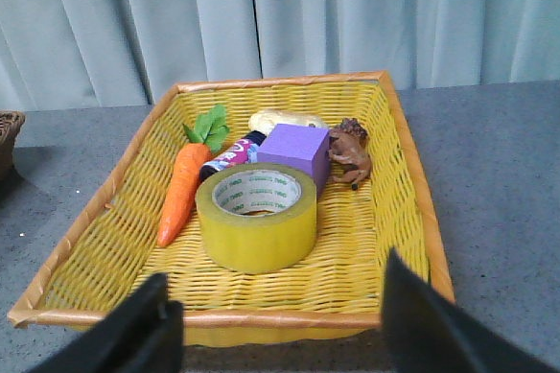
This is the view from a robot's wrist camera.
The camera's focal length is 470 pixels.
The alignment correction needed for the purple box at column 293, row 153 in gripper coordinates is 2 centimetres right and 8 centimetres down.
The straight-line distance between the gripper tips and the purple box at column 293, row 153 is 36 centimetres.
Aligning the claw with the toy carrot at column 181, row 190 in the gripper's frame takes 10 centimetres left and 12 centimetres down.
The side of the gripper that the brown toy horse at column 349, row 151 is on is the right.
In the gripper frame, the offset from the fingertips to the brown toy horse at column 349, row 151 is 8 centimetres right, 9 centimetres down and 40 centimetres forward.
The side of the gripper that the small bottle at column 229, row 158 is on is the left.
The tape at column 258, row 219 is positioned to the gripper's left.
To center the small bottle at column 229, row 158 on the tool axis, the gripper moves 5 centimetres left and 9 centimetres down.
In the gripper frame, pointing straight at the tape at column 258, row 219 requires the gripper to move down.
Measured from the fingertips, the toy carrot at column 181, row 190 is 39 centimetres away.
